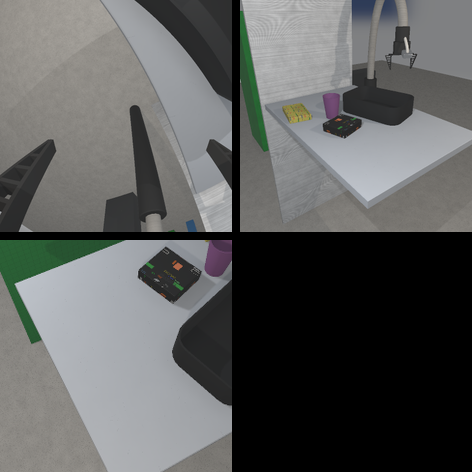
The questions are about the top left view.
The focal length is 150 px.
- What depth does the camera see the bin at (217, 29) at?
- 7 inches.
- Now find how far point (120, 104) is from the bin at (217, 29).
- 41 inches.
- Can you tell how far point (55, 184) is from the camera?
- 65 inches.
